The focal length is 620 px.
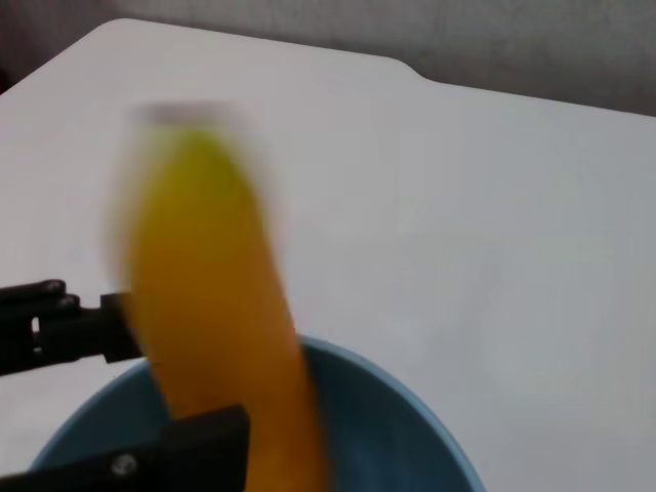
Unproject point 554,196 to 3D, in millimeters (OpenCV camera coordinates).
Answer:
(139, -33, 397)

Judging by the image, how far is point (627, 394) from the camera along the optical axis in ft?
0.970

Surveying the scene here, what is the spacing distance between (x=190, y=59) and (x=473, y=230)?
0.377 m

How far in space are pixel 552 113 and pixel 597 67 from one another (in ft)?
0.182

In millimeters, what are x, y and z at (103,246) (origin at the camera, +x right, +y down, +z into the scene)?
(-164, -1, 441)

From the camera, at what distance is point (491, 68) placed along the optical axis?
522 millimetres

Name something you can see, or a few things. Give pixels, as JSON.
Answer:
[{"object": "banana", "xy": [220, 308]}, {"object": "bowl", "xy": [411, 441]}]

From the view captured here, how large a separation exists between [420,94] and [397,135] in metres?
0.056

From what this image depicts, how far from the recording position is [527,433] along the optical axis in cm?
29.1

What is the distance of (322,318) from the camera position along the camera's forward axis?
1.189 feet

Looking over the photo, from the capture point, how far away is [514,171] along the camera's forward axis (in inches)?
16.55

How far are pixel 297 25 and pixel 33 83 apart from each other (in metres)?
0.285

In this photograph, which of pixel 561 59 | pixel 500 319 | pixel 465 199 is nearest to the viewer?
pixel 500 319

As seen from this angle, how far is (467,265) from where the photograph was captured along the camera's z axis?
1.213 ft

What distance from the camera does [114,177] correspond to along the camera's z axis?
501mm

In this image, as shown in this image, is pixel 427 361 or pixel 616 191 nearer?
pixel 427 361

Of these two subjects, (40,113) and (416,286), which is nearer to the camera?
(416,286)

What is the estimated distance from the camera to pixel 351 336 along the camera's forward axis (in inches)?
13.77
